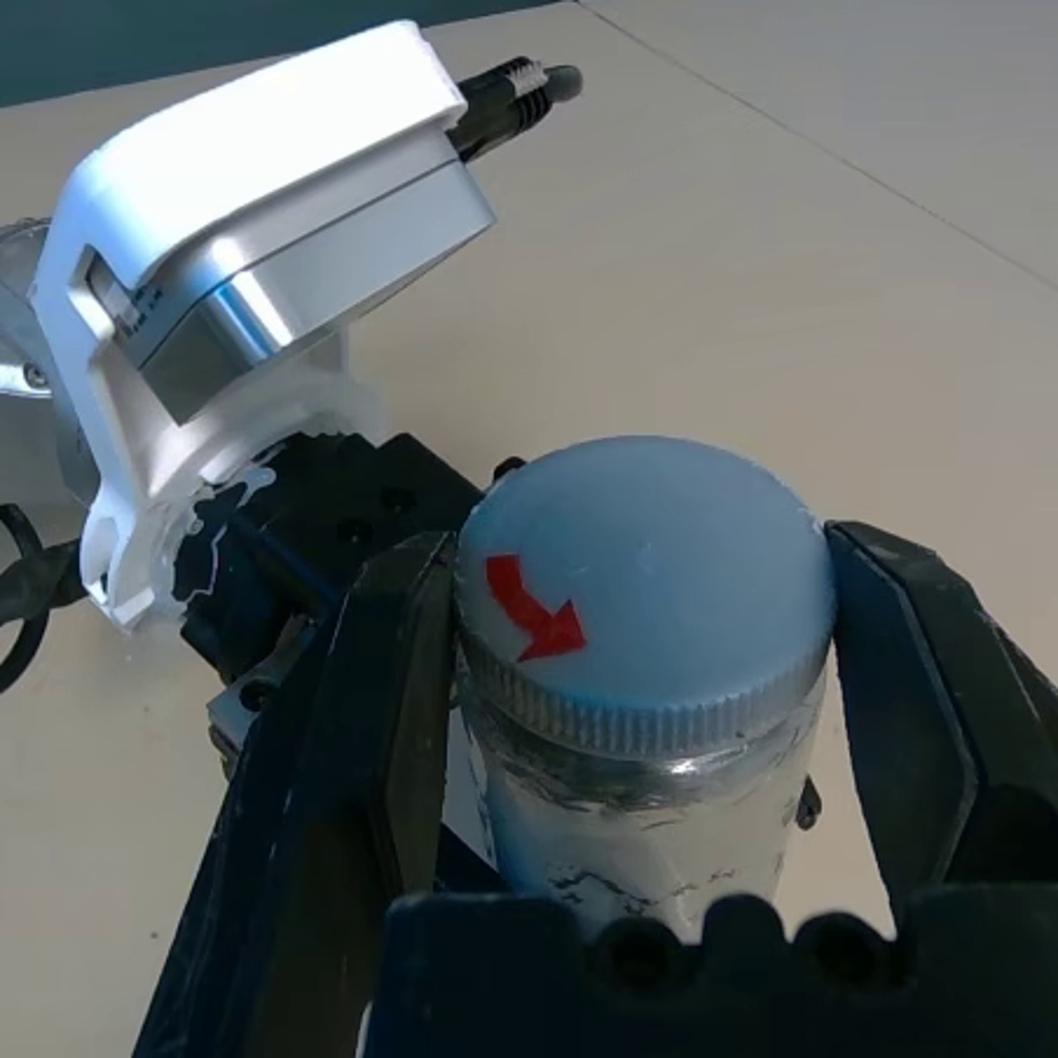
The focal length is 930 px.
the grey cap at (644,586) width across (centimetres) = 5
